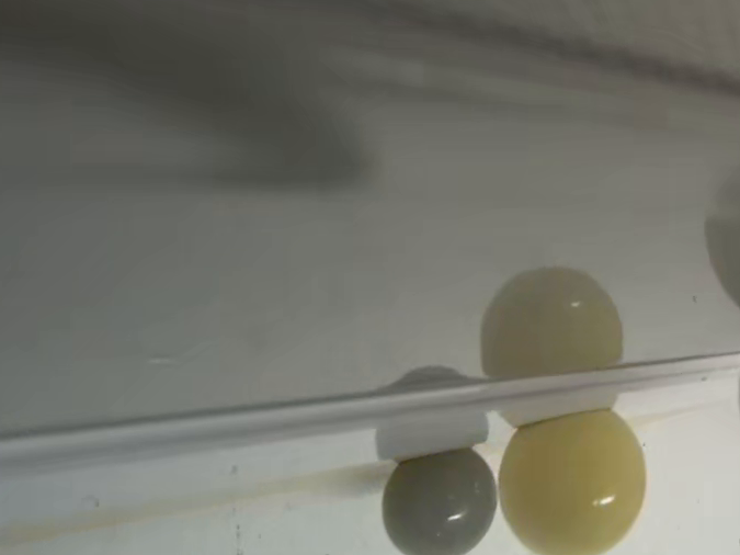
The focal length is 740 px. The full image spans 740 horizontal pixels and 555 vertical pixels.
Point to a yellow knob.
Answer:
[573, 486]

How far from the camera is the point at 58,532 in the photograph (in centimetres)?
22.4

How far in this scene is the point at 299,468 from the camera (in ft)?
0.792

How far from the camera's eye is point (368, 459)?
0.247 meters

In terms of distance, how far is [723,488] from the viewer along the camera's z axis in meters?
0.289

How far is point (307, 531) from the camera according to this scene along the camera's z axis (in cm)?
24.0

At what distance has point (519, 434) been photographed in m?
0.210

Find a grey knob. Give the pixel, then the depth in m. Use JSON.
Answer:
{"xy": [437, 506], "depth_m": 0.210}

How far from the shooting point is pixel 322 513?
24.3 cm

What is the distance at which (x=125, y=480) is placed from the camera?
0.227m
